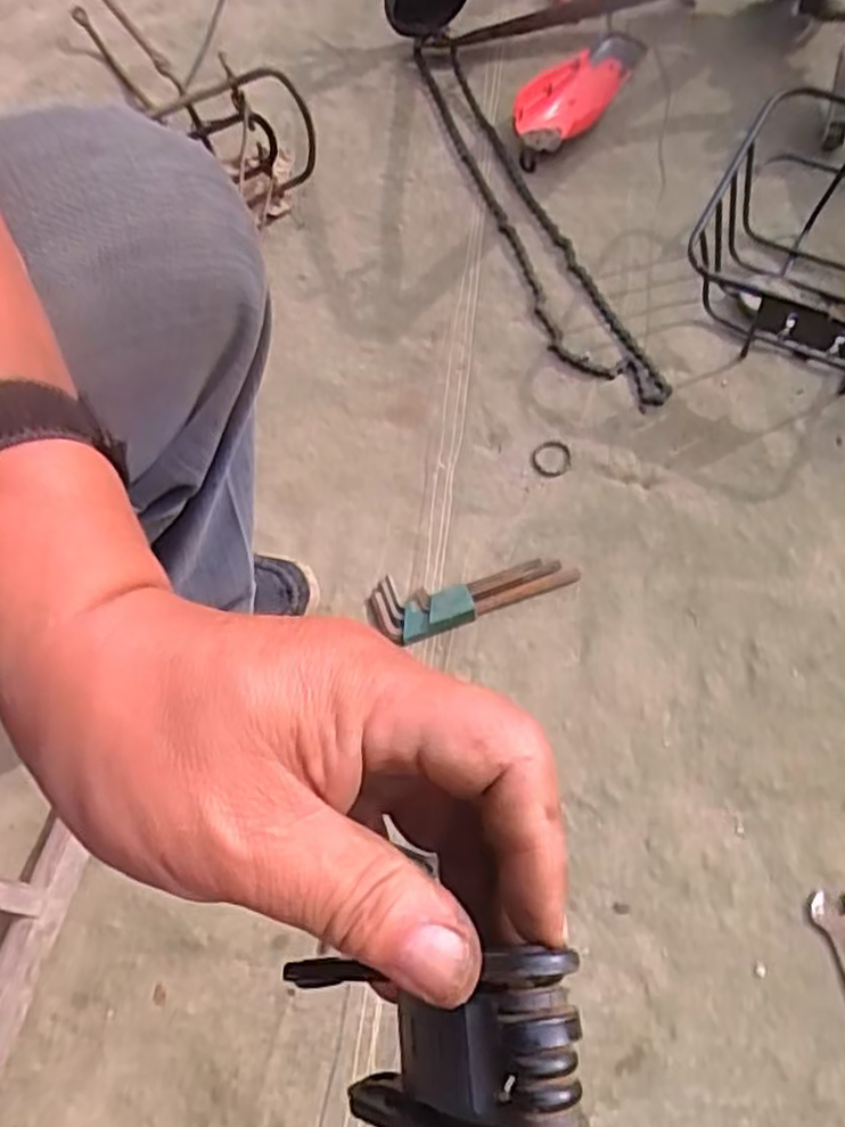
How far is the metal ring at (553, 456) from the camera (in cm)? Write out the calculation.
Endpoints: (529, 459), (571, 459)
Actual size ≈ 3.9 cm
Size in pixels = 571 - 529 = 42 px
Focal length ≈ 800 px
Depth = focal length × actual size / size in pixels = 800 × 3.9 / 42 = 74.3 cm
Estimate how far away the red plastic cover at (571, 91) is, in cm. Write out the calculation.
Endpoints: (513, 130), (646, 52)
Actual size ≈ 17.1 cm
Size in pixels = √((646 - 513)² + (130 - 52)²) = 154 px
Depth = focal length × actual size / size in pixels = 800 × 17.1 / 154 = 88.8 cm
